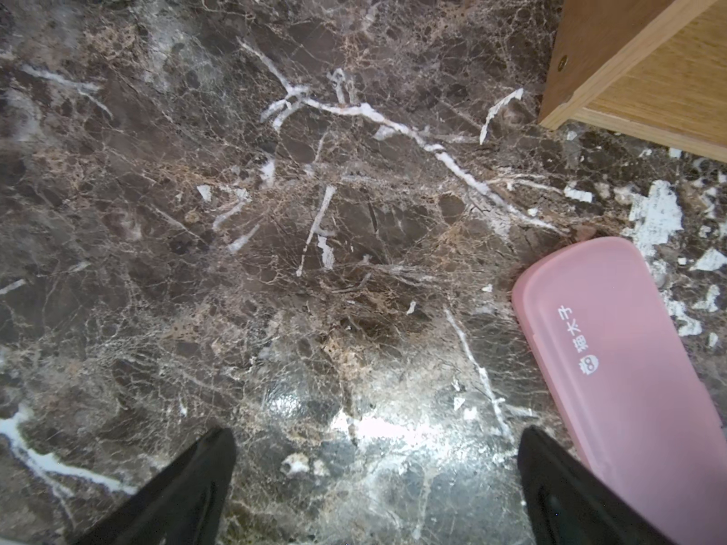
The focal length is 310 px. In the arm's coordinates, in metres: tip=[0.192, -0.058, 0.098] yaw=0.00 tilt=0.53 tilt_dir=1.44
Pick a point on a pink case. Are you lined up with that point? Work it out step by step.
Pink case: at (631, 396)
Where the gripper would land: (364, 368)
Offset right in the image ≈ 0.148 m
Offset up in the image ≈ -0.011 m
Image right, in the arm's axes = (cos(yaw), sin(yaw)) = (cos(0.00), sin(0.00)) = (1.000, 0.000)
Image up, in the arm's axes = (-sin(yaw), cos(yaw)) = (0.000, 1.000)
Move = offset right × image right + offset up × image up = 0.148 × (1.000, 0.000) + (-0.011) × (0.000, 1.000) = (0.148, -0.011) m
Goal = tip + move = (0.192, -0.058) + (0.148, -0.011) = (0.340, -0.069) m
Distance to move = √(0.148² + (-0.011)²) = 0.148 m
Lined up (within 0.02 m)? 0.148 ≥ 0.02, so no
